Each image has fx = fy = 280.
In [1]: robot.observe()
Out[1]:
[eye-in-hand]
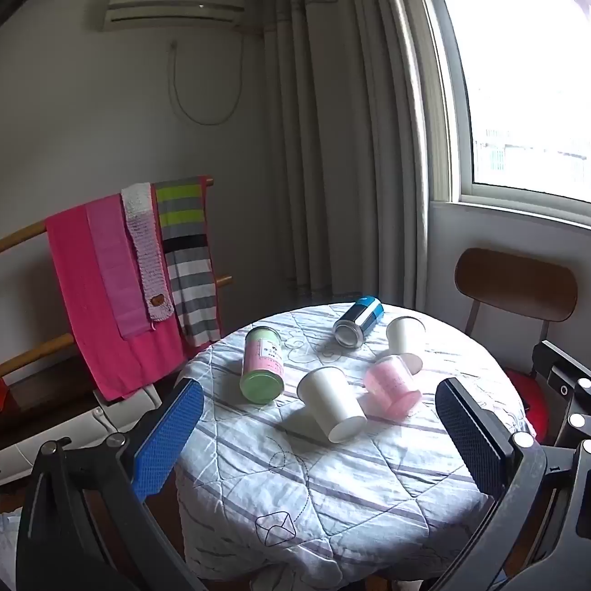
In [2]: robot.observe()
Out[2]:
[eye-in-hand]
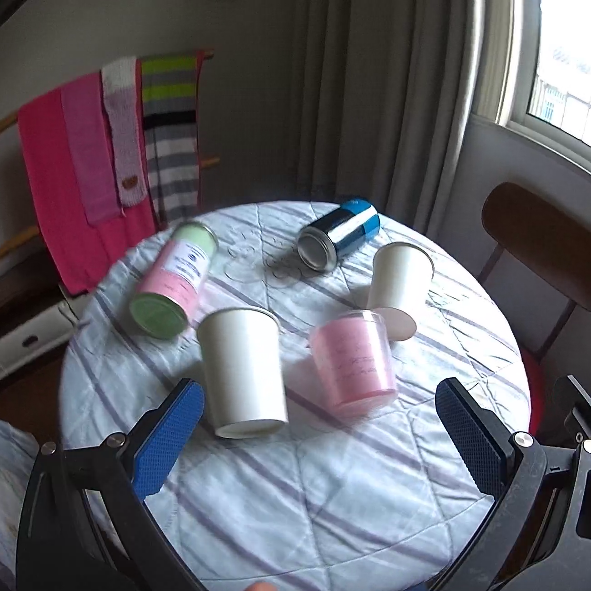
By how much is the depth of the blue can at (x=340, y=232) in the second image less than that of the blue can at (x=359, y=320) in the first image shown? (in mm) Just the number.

179

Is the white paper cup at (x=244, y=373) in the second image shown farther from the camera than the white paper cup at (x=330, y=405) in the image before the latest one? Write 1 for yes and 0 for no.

0

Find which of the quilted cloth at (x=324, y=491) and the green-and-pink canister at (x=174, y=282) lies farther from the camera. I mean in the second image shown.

green-and-pink canister

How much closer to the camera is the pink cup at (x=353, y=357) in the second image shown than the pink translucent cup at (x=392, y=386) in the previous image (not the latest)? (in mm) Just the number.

141

